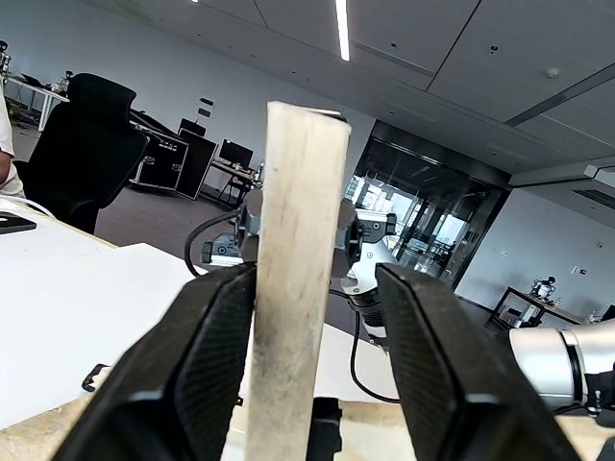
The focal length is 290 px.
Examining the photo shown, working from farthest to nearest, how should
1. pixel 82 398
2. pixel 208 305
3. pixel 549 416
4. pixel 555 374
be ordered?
pixel 82 398
pixel 555 374
pixel 208 305
pixel 549 416

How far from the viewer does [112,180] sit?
1.112m

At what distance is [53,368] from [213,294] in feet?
1.312

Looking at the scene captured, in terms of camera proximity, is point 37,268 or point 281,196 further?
point 37,268

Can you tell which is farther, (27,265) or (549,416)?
(27,265)

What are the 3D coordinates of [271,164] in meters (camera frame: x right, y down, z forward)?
(-0.011, -0.023, 0.077)

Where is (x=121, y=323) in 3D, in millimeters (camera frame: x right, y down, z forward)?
(-297, 110, 450)

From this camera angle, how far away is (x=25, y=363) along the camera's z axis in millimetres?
326

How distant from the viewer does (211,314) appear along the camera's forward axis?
6.6 cm

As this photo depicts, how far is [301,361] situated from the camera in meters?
0.089

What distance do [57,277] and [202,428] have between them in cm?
59.6

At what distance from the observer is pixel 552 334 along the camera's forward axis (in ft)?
0.866

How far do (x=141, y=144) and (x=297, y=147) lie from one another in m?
1.294

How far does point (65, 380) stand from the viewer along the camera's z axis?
32.7 centimetres

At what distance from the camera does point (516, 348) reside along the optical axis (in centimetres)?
25.9

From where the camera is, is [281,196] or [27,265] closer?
[281,196]

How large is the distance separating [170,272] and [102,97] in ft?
3.018

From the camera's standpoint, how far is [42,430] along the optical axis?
0.249 m

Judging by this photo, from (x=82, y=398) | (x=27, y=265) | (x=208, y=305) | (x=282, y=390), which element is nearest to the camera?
(x=208, y=305)

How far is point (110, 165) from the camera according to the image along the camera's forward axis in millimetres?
1121

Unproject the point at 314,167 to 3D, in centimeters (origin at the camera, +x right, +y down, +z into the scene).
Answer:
(0.0, -2.2, 7.5)

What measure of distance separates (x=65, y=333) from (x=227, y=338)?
45.1cm

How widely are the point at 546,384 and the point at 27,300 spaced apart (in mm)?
634
